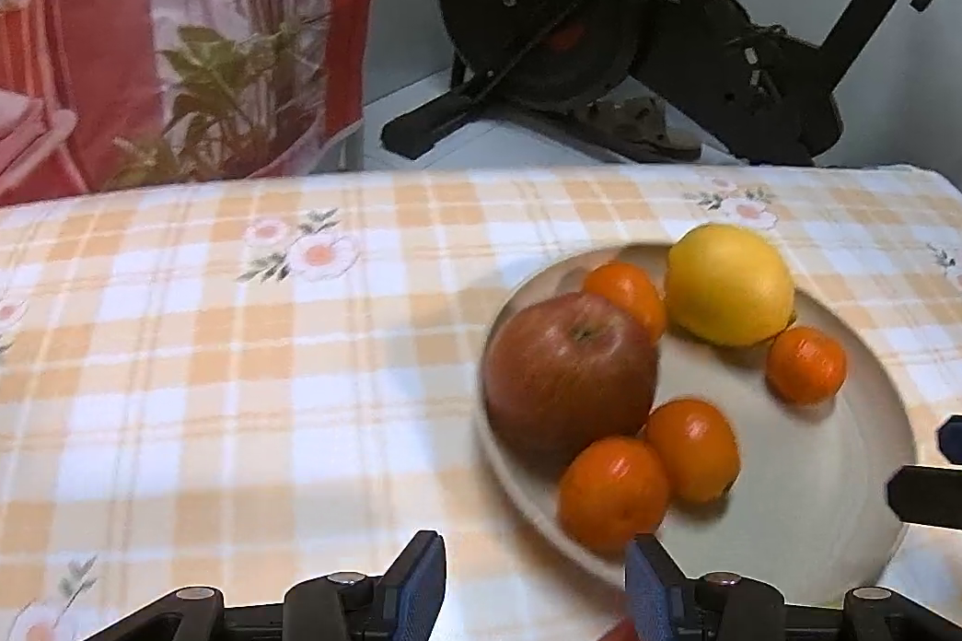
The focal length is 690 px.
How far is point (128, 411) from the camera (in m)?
0.26
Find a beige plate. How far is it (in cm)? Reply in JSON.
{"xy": [804, 519], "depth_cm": 27.0}
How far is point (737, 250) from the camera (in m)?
0.30
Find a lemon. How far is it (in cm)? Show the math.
Position in the image: (727, 287)
Edges: (726, 346), (733, 225)
Apparent span = √((733 - 726)² + (346 - 225)²) = 121 px
Real span ≈ 5.6 cm
Distance = focal length × real span / apparent span = 690 × 5.6 / 121 = 31.9 cm
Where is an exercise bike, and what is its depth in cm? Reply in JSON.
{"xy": [548, 5], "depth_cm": 116.2}
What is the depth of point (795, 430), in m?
0.30
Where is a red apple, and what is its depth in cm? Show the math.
Position in the image: (569, 374)
Edges: (486, 404), (653, 345)
Apparent span = √((653 - 486)² + (404 - 345)²) = 177 px
Real span ≈ 6.5 cm
Distance = focal length × real span / apparent span = 690 × 6.5 / 177 = 25.3 cm
